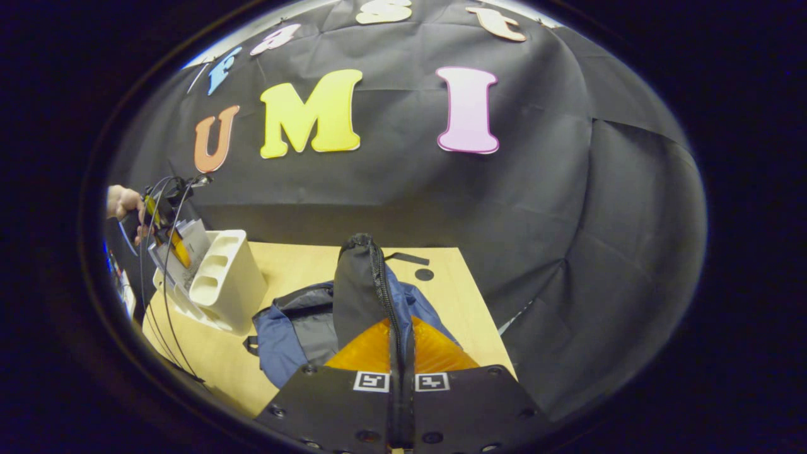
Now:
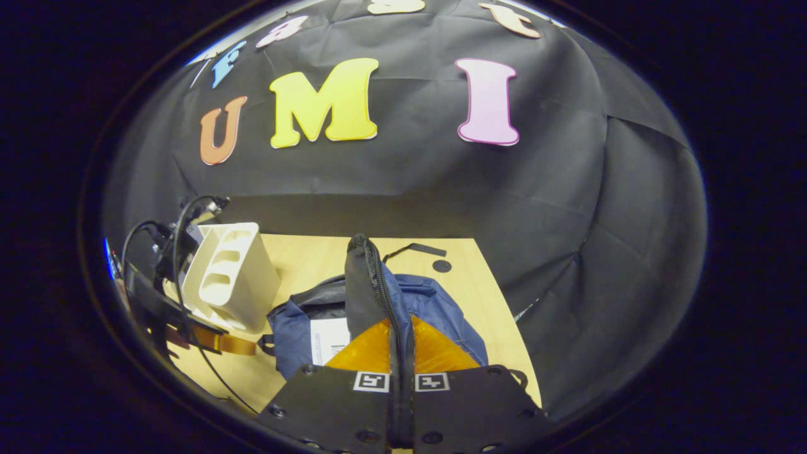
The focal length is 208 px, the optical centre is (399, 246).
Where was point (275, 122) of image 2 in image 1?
[265, 133]
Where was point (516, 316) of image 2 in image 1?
[504, 324]
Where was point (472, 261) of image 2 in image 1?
[455, 270]
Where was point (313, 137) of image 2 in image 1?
[299, 148]
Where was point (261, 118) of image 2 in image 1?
[251, 128]
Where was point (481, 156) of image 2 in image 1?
[462, 165]
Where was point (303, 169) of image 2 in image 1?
[290, 179]
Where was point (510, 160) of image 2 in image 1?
[491, 168]
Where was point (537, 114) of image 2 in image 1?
[518, 120]
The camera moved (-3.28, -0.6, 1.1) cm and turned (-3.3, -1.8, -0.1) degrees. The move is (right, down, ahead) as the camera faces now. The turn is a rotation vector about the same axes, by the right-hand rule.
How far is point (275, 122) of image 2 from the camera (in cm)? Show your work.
Match in image 1: (265, 133)
Lens distortion: too large to triangulate
Depth ≈ 45.6 cm
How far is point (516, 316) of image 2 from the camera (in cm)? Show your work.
Match in image 1: (504, 324)
Lens distortion: too large to triangulate
Depth ≈ 84.6 cm
